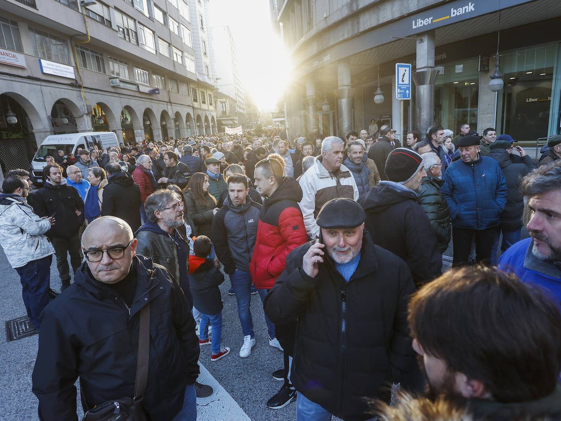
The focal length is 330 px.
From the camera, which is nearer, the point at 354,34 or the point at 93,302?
the point at 93,302

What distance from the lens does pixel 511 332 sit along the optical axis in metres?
0.82

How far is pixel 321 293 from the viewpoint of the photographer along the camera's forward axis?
2.02 metres

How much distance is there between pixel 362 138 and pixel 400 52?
6.53 meters

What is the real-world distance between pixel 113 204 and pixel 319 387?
16.9 ft

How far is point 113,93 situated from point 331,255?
31056 mm

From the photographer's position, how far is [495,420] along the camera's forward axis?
0.80 m

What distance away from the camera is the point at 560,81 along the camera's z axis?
1124 cm

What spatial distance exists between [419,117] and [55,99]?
21.9 metres

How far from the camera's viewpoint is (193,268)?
3556 mm

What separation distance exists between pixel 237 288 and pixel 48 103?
75.3 feet

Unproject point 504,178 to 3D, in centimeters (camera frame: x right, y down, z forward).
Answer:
(309, -45, 441)

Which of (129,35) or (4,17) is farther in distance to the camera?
(129,35)

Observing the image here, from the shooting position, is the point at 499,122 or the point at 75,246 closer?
the point at 75,246

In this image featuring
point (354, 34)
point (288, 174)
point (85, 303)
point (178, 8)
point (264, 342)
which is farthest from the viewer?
point (178, 8)

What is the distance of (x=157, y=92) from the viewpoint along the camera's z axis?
115 ft

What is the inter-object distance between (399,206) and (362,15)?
12.7 meters

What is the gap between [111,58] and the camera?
2834 cm

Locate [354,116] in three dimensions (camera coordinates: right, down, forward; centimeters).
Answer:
(552, -703, 2436)

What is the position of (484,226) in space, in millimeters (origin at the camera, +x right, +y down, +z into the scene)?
(2681, 215, 4231)

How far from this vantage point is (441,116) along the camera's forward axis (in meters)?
16.0

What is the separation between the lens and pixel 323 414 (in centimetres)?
217

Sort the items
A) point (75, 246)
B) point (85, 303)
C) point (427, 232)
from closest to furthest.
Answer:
point (85, 303) → point (427, 232) → point (75, 246)
